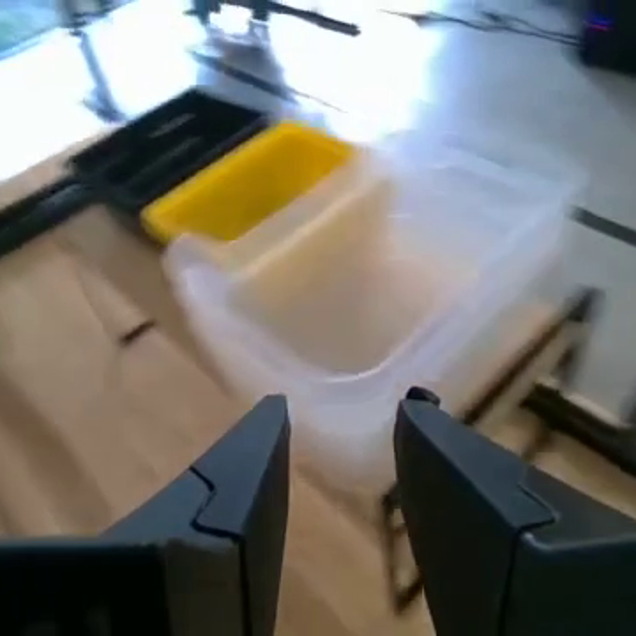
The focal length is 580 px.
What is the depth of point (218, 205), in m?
0.46
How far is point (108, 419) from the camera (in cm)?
57.2
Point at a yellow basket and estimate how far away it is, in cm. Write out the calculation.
Pixel: (278, 165)
Opposite edges: (161, 242), (326, 134)
Size in pixels = √((326 - 161)² + (242 - 134)²) = 197 px
Real size ≈ 15.9 cm
Distance = focal length × real size / size in pixels = 580 × 15.9 / 197 = 46.8 cm
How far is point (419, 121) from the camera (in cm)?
255.0
